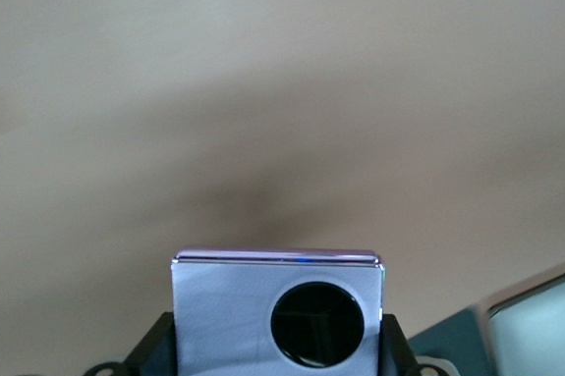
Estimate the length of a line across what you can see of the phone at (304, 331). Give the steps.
True span ≈ 7.0 cm
Edge pixels: (176, 331), (379, 331)
Span in the image = 379 - 176 = 203 px
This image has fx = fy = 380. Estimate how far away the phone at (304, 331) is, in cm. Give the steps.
Distance from the camera = focal length · true span / span in the image = 380 · 7.0 / 203 = 13.1 cm
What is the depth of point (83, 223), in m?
0.316
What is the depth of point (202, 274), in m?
0.128
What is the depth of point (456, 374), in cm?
45.2
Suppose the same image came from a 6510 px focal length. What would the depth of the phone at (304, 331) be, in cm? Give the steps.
Distance from the camera = focal length · true span / span in the image = 6510 · 7.0 / 203 = 224.5 cm
